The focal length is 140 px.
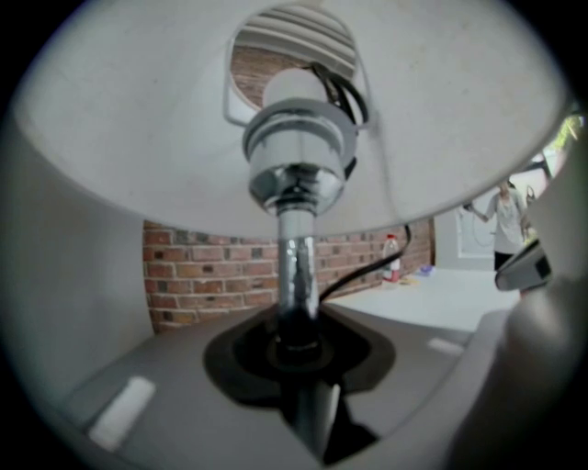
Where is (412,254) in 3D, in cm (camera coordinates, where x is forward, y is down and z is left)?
(91.8, 16.3, -95.1)

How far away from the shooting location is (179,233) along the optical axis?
15.62 inches

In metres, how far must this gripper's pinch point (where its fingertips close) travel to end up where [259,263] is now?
0.412

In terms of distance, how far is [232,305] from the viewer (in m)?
0.446

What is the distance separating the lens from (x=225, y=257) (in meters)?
0.452

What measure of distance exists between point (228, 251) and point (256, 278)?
14.3 cm

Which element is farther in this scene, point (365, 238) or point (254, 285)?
point (365, 238)

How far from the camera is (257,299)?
481 millimetres

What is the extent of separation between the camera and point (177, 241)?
39.3 centimetres

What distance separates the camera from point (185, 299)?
384 mm

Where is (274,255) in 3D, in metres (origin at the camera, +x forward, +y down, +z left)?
(0.518, 0.080, 0.079)

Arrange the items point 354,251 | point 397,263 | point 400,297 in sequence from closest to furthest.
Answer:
point 400,297, point 397,263, point 354,251

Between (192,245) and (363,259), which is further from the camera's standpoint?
(363,259)

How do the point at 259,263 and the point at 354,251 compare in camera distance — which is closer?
the point at 259,263

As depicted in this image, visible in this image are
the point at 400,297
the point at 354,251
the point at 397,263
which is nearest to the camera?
the point at 400,297

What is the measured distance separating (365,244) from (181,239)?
82.5 cm

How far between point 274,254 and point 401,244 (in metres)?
0.907

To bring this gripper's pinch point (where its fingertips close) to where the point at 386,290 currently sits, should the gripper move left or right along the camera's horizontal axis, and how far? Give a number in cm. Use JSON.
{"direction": "right", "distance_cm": 34.9}

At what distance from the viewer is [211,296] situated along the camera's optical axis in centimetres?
42.2

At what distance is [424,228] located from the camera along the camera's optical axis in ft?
3.419

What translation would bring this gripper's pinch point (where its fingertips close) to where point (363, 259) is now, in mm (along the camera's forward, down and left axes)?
(578, 78, -354)

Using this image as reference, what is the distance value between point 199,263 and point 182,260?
6.4 cm

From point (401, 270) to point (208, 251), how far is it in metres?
1.144

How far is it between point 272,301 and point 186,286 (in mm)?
316

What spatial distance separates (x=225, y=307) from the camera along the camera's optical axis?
0.436 meters

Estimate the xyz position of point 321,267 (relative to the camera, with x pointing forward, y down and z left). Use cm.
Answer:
(59.0, 14.4, -11.3)
